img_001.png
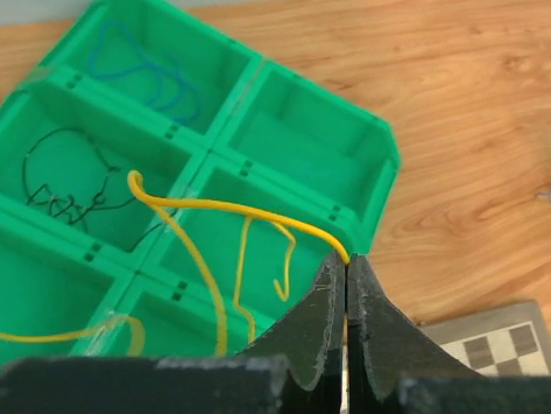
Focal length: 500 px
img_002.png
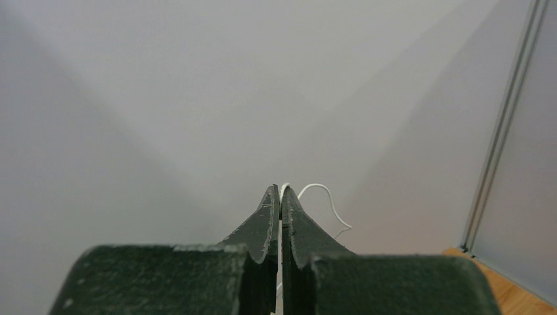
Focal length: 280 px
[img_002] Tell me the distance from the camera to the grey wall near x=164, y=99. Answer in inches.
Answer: 15.2 in
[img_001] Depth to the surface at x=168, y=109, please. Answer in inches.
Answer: 21.5 in
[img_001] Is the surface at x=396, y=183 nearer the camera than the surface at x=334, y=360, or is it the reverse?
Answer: The surface at x=334, y=360
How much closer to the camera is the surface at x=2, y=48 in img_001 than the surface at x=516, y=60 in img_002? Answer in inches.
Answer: 10.3 in
